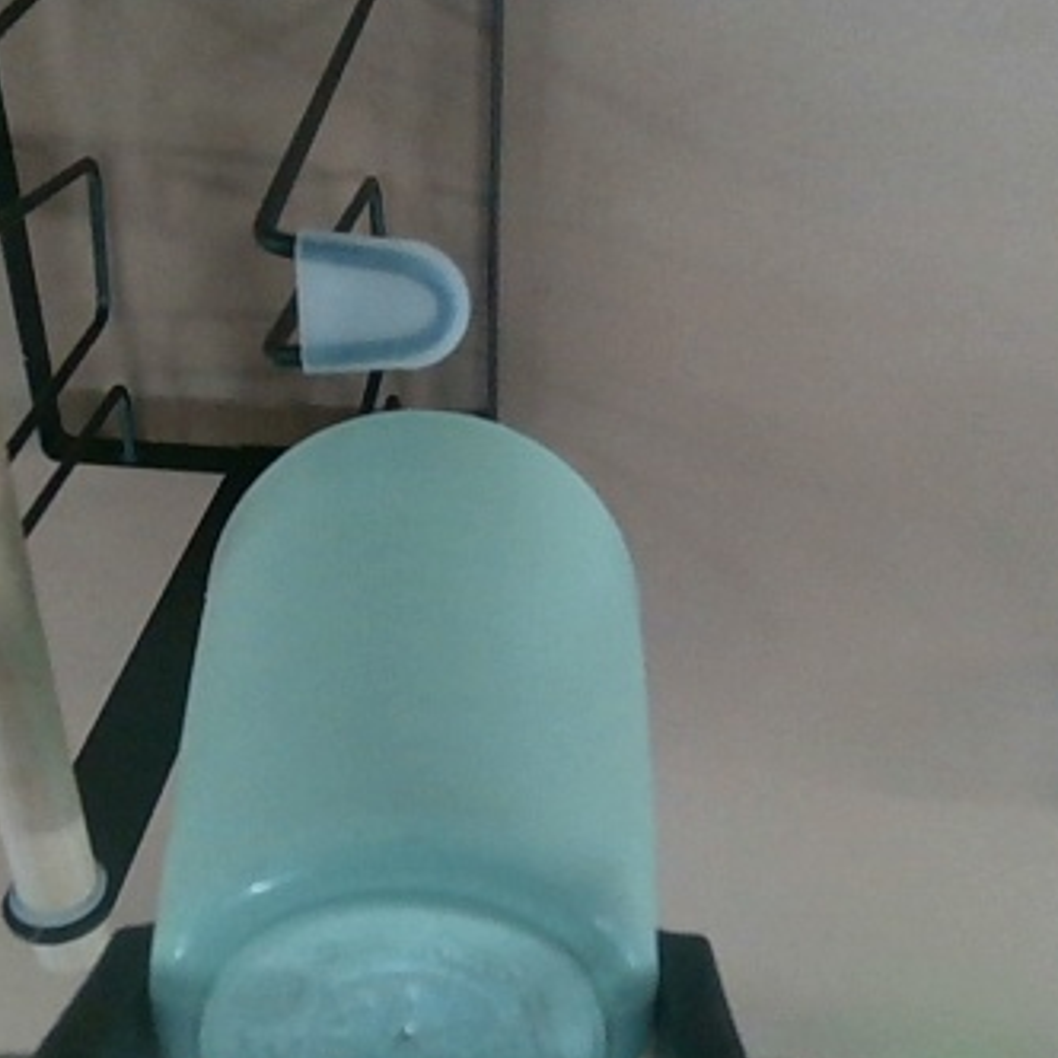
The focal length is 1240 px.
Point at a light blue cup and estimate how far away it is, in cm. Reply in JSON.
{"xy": [406, 928], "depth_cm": 12.9}
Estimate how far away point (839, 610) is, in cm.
38.0
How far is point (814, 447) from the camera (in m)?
0.350
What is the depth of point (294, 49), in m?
0.298
